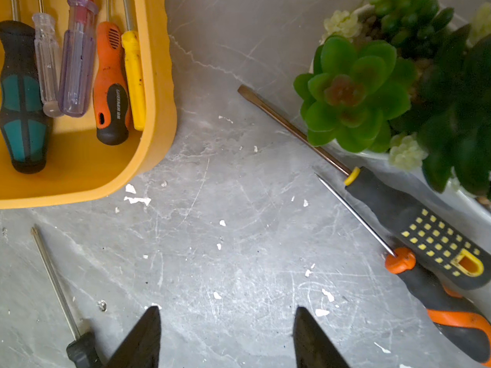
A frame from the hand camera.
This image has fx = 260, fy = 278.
Since the black-and-teal screwdriver at (23,121) won't move, the orange-and-black screwdriver at (457,318) must go to the left in the image to meet it.
The move from the yellow screwdriver at (130,38) to the black-and-teal screwdriver at (23,121) in camera left/right, up/down and forward/back is 8.6 centimeters left, 5.8 centimeters down and 0.6 centimeters forward.
For the orange-and-black screwdriver at (457,318) versus the yellow screwdriver at (130,38) in the camera frame, the vertical direction is down.
